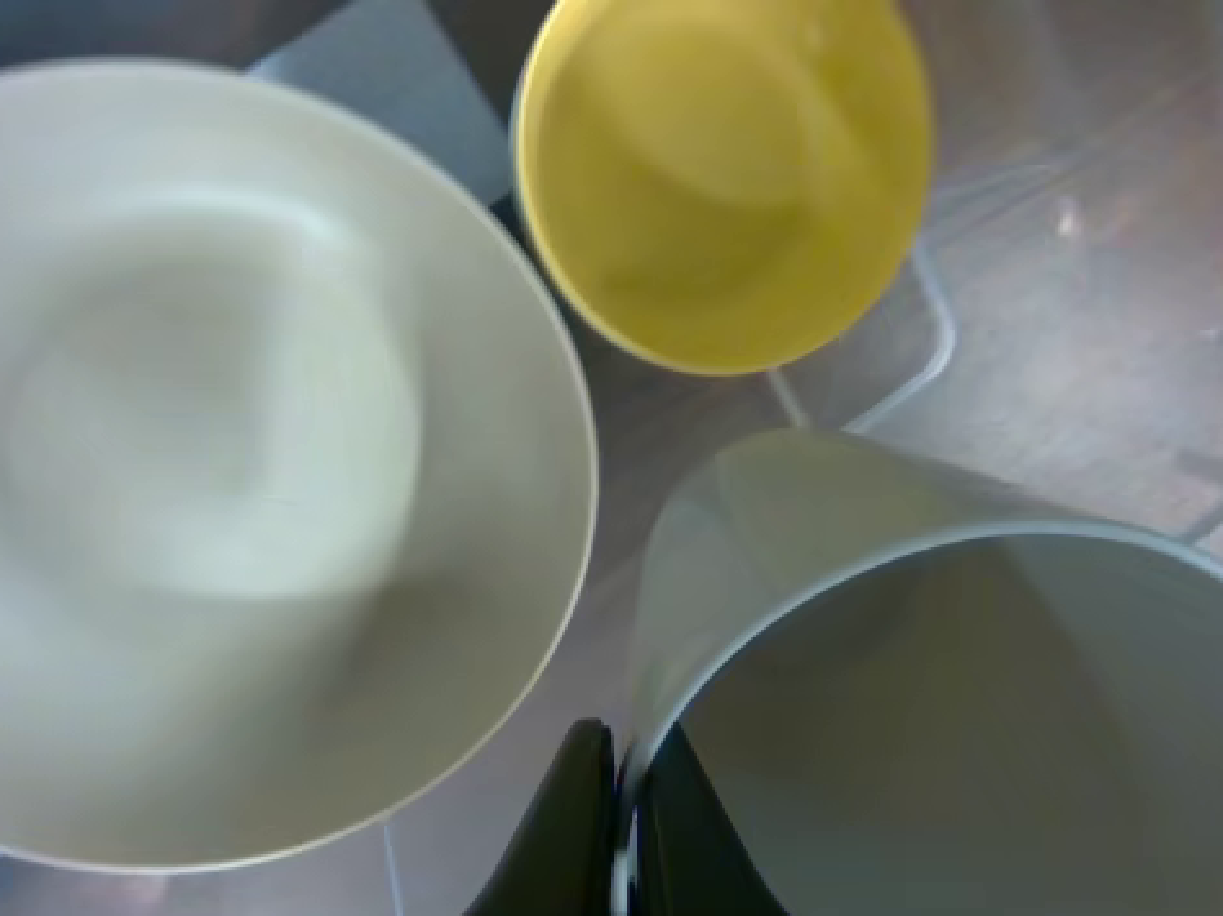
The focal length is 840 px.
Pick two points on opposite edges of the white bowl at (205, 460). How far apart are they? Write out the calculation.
Real span ≈ 20.1 cm
Edge pixels: (201, 68), (201, 865)
Span in the image = 865 - 68 = 797 px
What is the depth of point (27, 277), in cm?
21.7
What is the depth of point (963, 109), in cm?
31.6
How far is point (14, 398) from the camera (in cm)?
22.8
